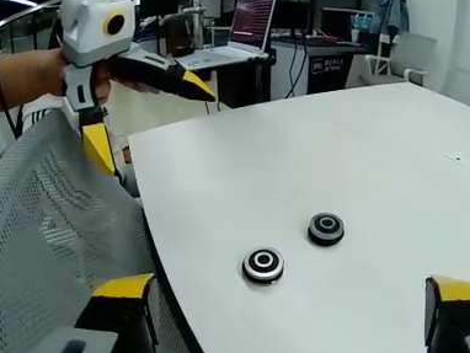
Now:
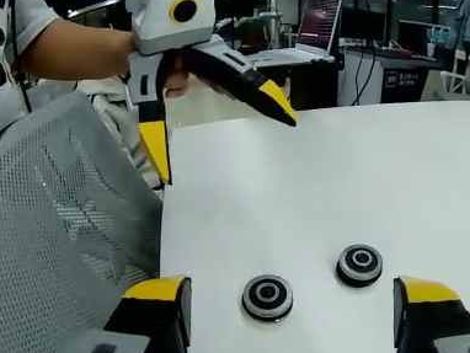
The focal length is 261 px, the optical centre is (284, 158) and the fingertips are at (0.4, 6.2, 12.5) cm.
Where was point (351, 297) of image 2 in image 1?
[323, 254]
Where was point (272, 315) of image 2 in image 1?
[270, 277]
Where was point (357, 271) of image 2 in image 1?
[325, 233]
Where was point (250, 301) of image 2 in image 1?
[251, 269]
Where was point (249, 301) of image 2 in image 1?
[250, 269]
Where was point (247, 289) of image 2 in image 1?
[246, 260]
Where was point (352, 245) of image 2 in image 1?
[317, 214]
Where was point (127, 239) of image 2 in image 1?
[116, 244]
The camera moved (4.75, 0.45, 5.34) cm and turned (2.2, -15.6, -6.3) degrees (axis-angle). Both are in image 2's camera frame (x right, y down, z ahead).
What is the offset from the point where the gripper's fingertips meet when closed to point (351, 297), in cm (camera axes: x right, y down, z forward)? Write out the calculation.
In image 1: (323, 254)
Lens distortion: too large to triangulate
Depth by eye ≈ 20.6 cm
Right of the camera ≈ 6.0 cm
Down from the camera ≈ 12.5 cm
Offset = (right, down, depth) - fingertips = (6.0, 12.5, 20.6) - (0.4, 6.2, 12.5) = (5.6, 6.3, 8.1) cm
Between the fingers? no
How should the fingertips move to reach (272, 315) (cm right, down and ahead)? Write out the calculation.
In image 1: (270, 277)
Lens distortion: large, but it mostly cancels out here
Corrected for the turn = (270, 277) rotated by (-2.2, 15.6, 6.3) degrees = (328, 293)
Disparity in x = 328 - 272 = 56 px
Pixels from centre = 328 - 284 = 44 px
Depth = (focal length · move right - pixels from centre · move ahead) / disparity = (261 · 4.75 - 44 · 5.34) / 56 = (1239.75 - 234.96) / 56 = 1004.79 / 56 = 17.9 cm
Right of the camera ≈ -0.9 cm
Down from the camera ≈ 12.4 cm
Offset = (right, down, depth) - fingertips = (-0.9, 12.4, 17.9) - (0.4, 6.2, 12.5) = (-1.3, 6.2, 5.4) cm
Between the fingers? no
